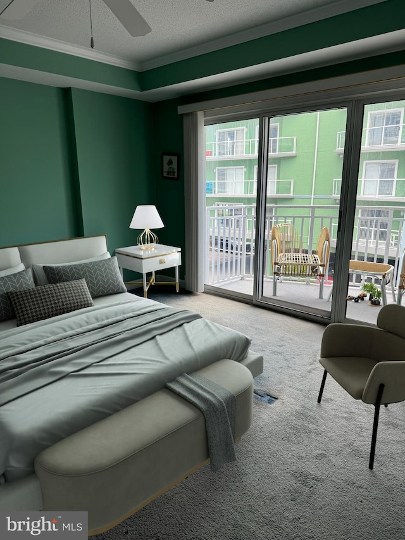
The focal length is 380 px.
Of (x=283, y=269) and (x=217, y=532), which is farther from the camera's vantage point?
(x=283, y=269)

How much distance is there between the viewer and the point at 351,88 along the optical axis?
130 inches

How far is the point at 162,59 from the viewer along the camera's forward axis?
4.07 meters

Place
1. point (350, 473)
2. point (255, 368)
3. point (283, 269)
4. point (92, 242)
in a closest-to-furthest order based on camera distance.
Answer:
1. point (350, 473)
2. point (255, 368)
3. point (92, 242)
4. point (283, 269)

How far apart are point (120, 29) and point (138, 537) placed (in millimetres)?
3696

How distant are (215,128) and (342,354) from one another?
3927 millimetres

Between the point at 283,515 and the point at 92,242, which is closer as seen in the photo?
the point at 283,515

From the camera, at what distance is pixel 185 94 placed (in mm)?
4582

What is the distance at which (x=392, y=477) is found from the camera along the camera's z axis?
196 cm

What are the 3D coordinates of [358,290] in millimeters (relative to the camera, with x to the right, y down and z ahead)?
(2121, 275, 5109)

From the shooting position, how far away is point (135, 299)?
3268 mm

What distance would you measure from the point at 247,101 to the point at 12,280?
288 centimetres

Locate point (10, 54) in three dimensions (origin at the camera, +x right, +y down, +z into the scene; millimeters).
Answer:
(-1707, -1912, 3340)

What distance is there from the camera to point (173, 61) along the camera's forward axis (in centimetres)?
402

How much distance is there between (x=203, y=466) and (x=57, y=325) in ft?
4.45

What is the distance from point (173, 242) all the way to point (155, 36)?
2.50 m

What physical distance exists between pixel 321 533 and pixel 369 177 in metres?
4.09

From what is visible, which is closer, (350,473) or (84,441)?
(84,441)

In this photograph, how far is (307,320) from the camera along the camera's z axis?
408cm

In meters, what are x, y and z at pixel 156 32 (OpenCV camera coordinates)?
(-0.41, -2.13, 3.37)

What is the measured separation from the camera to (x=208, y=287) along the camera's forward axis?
512 centimetres

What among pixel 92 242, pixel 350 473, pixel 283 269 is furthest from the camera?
pixel 283 269

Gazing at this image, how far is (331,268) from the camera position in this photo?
5.42 m
